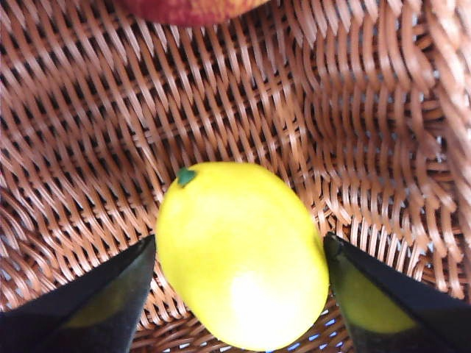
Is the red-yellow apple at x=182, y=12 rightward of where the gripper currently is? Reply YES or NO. NO.
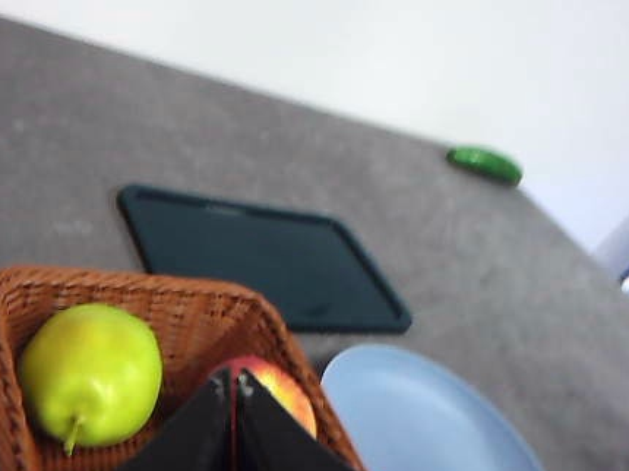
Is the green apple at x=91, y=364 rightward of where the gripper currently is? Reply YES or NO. NO.
